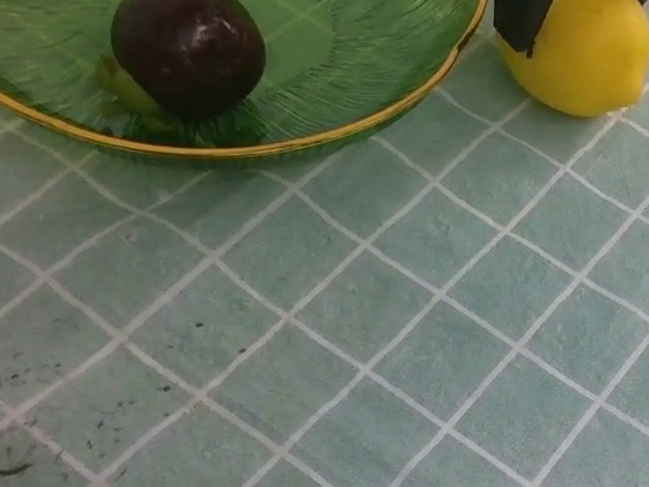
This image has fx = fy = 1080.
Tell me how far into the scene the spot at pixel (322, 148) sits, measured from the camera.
About 45.8 centimetres from the camera.
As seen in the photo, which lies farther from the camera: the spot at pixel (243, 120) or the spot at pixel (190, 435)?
Looks like the spot at pixel (243, 120).
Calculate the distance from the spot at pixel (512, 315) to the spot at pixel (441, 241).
They're about 4.6 centimetres apart.
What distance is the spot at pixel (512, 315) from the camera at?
Roughly 42.0 centimetres.
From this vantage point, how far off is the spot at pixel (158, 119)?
Close to 47.3 centimetres.
